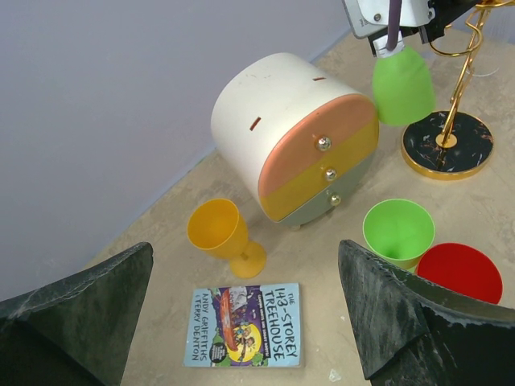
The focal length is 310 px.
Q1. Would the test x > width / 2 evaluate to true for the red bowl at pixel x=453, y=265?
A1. Yes

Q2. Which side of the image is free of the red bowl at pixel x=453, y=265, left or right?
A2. Left

